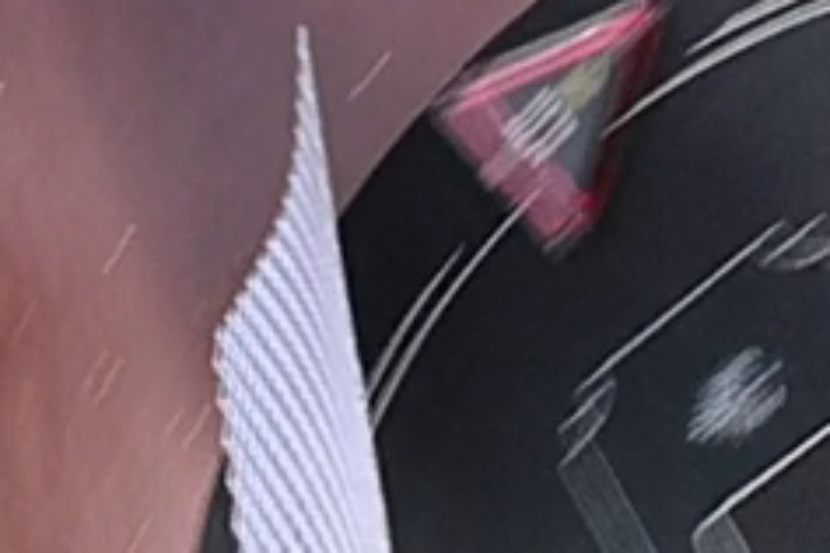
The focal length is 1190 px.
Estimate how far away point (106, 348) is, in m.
0.43
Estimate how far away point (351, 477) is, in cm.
12.7
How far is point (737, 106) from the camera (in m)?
0.30
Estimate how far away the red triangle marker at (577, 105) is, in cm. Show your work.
True span: about 6.6 cm
Edges: (489, 188), (658, 30)
Apparent span = sqrt((658 - 489)^2 + (188 - 30)^2) = 231 px
Distance from the camera = focal length * true span / apparent span = 1190 * 6.6 / 231 = 34.0 cm
